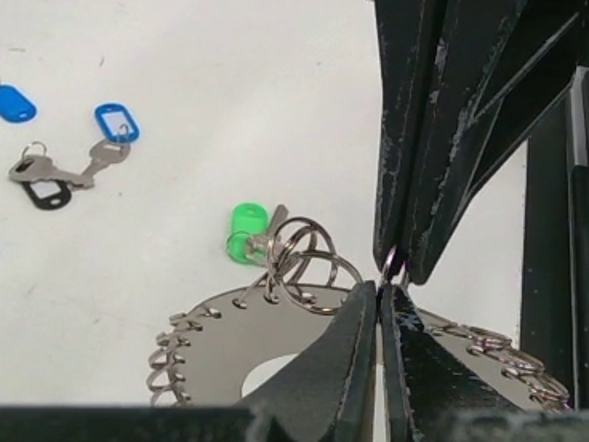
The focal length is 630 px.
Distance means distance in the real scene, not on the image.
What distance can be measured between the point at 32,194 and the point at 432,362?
0.368 meters

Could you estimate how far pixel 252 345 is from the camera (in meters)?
0.180

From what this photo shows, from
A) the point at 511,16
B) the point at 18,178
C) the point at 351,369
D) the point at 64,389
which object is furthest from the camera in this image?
the point at 18,178

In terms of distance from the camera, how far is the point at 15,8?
58.1 cm

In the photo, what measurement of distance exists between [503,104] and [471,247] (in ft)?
0.792

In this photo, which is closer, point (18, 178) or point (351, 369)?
point (351, 369)

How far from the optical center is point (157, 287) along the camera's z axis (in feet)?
1.197

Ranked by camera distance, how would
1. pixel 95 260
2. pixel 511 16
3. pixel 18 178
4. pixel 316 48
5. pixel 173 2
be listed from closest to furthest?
pixel 511 16, pixel 95 260, pixel 18 178, pixel 316 48, pixel 173 2

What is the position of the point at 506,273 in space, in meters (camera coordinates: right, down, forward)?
(0.132, 0.033, 0.378)

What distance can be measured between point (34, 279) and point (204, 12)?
32.3 cm

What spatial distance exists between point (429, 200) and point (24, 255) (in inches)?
11.97

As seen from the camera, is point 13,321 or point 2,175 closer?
point 13,321

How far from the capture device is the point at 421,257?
0.472 ft

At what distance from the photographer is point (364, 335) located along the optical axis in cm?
11.0

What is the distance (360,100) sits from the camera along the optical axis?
1.649ft

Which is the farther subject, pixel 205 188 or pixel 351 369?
pixel 205 188

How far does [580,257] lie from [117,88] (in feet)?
1.179

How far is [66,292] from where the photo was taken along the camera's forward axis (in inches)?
14.28

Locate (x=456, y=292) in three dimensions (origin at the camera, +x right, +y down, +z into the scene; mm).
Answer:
(97, 43, 366)

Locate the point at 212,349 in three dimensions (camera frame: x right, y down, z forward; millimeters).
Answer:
(-24, 38, 189)

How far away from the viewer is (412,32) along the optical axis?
0.428 feet

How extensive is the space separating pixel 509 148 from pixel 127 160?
0.326 m

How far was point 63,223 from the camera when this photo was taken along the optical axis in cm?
39.9
